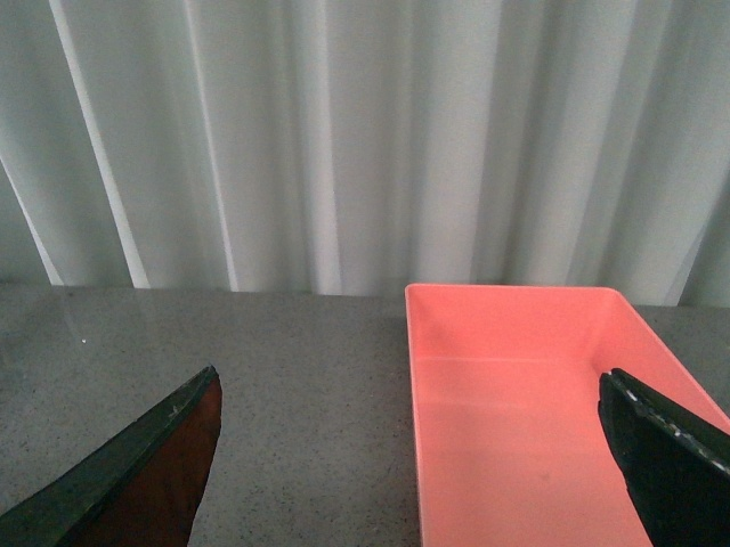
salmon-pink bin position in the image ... [513, 399]
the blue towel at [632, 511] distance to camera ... Not in the image
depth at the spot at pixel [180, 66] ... 56.9 centimetres
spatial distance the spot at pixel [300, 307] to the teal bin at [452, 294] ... Not in frame
